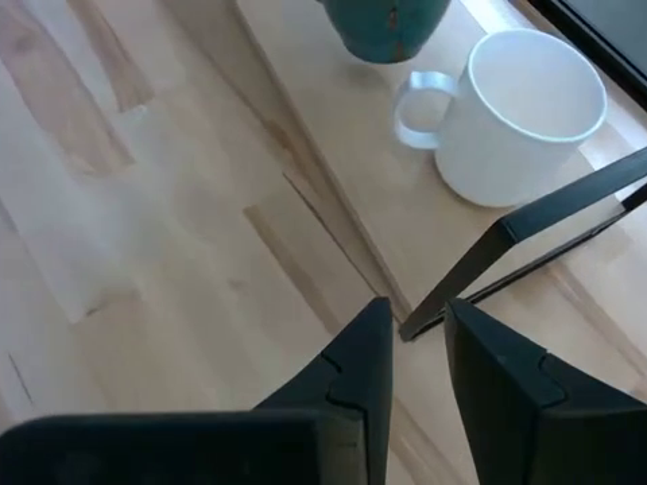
Which direction, left or right in the image, do you nudge the small white mug at (529, 103) to move it farther from the dark mug at (384, 27)?
A) right B) left
A
If some code reports x(the handle) < x(the small white mug at (529, 103)) for this photo, which way across the image, right or left, does its x-axis run?
A) left B) right
B
